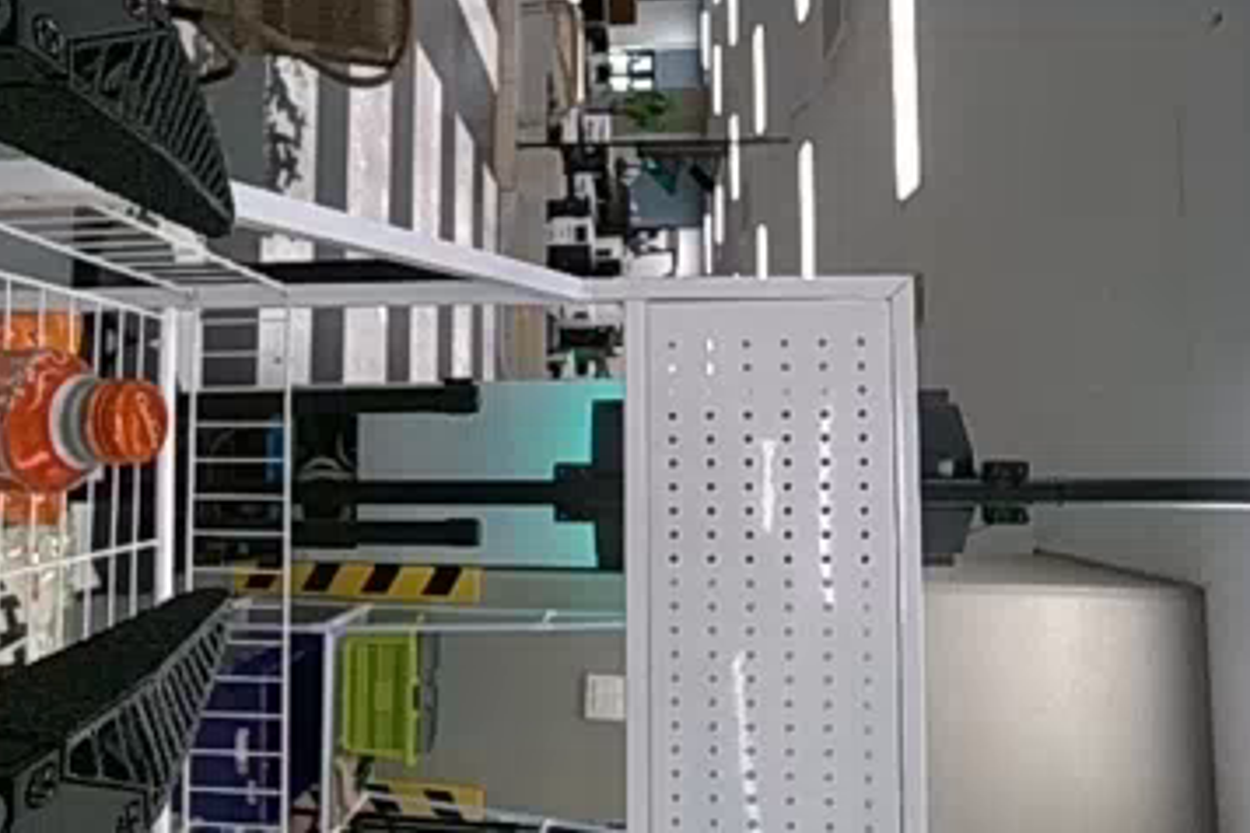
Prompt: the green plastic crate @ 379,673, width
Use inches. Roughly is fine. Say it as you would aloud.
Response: Seven inches.

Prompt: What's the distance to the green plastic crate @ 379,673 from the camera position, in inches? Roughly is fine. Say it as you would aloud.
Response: Seventy-five inches.

